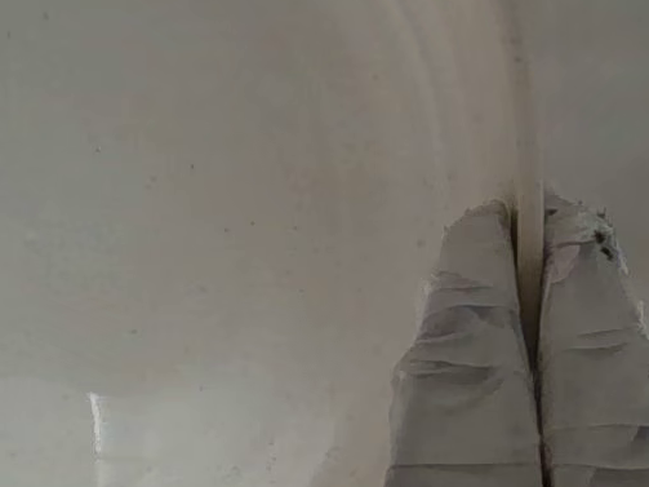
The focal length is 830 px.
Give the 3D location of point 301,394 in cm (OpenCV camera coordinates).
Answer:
(-0.5, 3.6, 20.2)

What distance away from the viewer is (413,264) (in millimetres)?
188

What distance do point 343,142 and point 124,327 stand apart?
0.233 ft

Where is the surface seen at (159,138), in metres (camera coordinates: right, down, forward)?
(-0.038, -0.024, 0.204)

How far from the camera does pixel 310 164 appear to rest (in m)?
0.198

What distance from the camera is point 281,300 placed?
202mm

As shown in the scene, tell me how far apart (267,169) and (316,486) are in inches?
2.98

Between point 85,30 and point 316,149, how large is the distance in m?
0.060

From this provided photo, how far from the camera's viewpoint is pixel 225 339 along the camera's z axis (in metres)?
0.207

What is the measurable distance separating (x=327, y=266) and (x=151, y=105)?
0.182ft

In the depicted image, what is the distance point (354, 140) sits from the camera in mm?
192

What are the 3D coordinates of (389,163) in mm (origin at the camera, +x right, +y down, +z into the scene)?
(15, -18, 189)

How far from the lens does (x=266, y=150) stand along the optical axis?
0.655ft

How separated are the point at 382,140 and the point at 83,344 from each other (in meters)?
0.090

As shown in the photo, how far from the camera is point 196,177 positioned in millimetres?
204

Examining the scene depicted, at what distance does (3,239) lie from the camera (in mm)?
216

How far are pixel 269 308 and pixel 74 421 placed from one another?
5.7 centimetres

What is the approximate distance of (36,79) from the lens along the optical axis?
20.7cm
